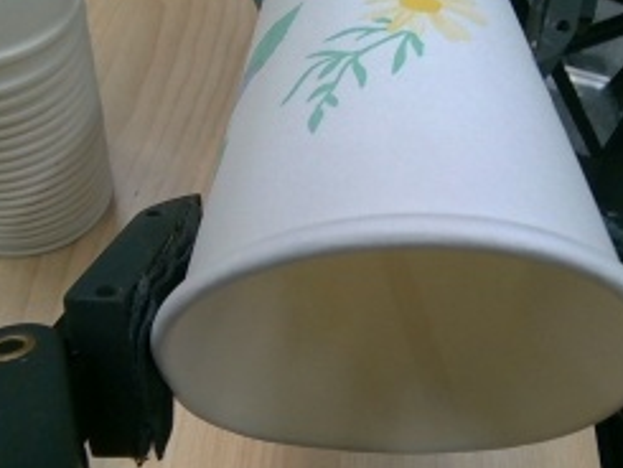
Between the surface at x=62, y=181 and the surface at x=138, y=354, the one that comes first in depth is the surface at x=138, y=354.
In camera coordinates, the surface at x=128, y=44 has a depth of 30.4 centimetres.
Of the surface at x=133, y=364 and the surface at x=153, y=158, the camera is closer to the surface at x=133, y=364.
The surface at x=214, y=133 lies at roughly 28.5 centimetres from the camera.
